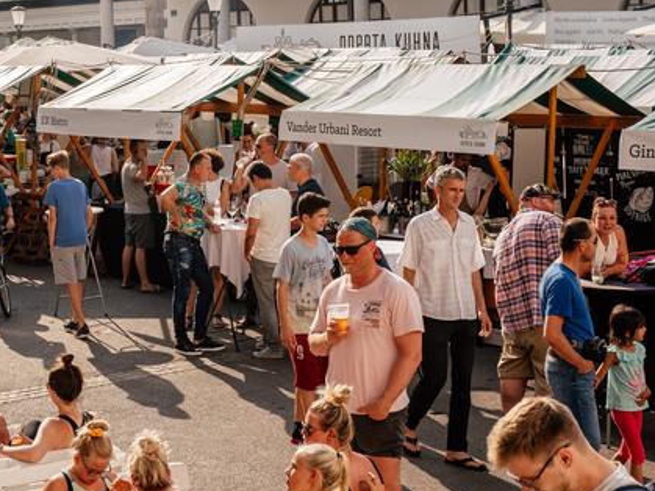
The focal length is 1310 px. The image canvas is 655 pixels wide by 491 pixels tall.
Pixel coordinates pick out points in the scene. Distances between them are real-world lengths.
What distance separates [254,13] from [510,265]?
3085 centimetres

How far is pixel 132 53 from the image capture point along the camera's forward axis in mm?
23553

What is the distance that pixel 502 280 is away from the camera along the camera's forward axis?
9.10 metres

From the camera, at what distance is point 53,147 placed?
22154 millimetres

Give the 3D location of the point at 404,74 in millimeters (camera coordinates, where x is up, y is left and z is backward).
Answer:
(1873, -821, -14516)

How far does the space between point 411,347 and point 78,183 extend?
23.7 feet

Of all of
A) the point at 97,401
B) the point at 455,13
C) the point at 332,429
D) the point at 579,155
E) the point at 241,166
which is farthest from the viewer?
the point at 455,13

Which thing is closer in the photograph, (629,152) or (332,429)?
(332,429)

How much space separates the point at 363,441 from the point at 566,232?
1.90 meters

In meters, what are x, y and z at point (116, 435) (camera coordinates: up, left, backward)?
(-1.43, 1.59, -9.92)

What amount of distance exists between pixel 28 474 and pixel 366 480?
195 centimetres

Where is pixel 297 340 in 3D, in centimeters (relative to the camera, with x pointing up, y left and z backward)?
(-63, 21, -905)

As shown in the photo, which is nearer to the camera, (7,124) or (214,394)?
(214,394)

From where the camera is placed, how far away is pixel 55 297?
51.1 ft

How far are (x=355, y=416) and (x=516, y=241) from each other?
2062 mm

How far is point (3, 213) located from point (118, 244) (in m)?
2.15

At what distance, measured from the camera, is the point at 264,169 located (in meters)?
14.0

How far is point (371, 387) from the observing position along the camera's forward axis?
759cm

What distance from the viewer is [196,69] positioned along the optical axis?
16.8 m

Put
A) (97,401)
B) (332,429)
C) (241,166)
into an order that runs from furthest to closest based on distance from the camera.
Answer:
(241,166), (97,401), (332,429)

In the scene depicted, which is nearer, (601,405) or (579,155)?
(601,405)

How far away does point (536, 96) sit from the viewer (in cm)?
1260

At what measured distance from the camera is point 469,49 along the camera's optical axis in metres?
22.2
